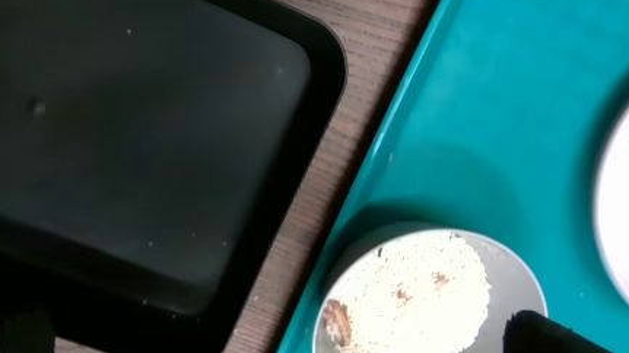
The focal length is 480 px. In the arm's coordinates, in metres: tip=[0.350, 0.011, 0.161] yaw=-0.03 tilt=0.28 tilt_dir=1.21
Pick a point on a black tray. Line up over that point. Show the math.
Black tray: at (63, 184)
Going straight down, the gripper lands at: (250, 167)
Gap right in the image ≈ -0.099 m
Gap up in the image ≈ -0.008 m
Image right, in the arm's axes = (cos(yaw), sin(yaw)) = (cos(-0.03), sin(-0.03)) = (1.000, -0.030)
Image up, in the arm's axes = (-sin(yaw), cos(yaw)) = (0.030, 1.000)
Move = gap right · image right + gap up · image up = -0.099 · (1.000, -0.030) + (-0.008) · (0.030, 1.000) = (-0.099, -0.005) m
Target = tip + move = (0.350, 0.011) + (-0.099, -0.005) = (0.251, 0.006) m
Length of the move = √((-0.099)² + (-0.005)²) = 0.099 m
Lined up before moving (within 0.02 m)? 0.099 ≥ 0.02, so no
